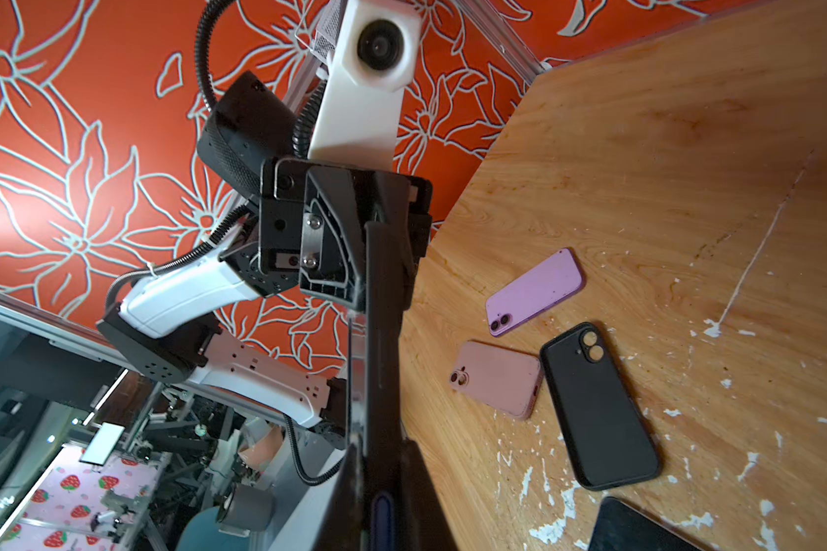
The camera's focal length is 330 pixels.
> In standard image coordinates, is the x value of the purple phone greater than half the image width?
Yes
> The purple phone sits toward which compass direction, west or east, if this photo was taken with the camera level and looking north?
East
